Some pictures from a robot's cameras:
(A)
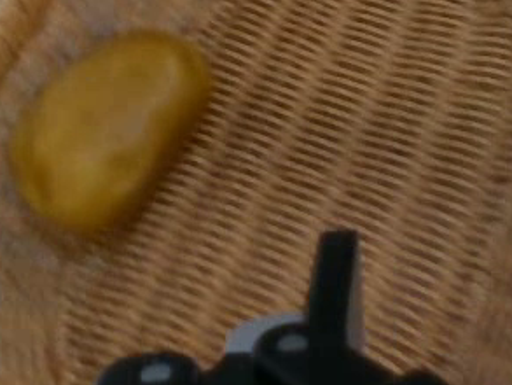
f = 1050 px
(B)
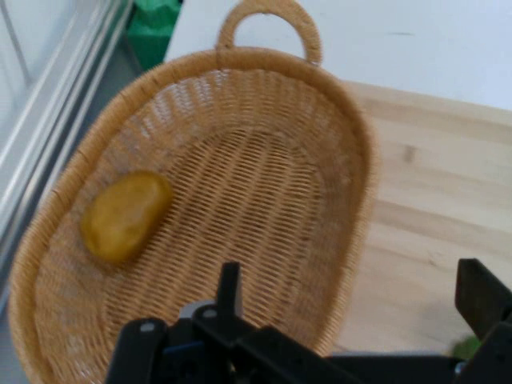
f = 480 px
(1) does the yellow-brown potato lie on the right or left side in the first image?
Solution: left
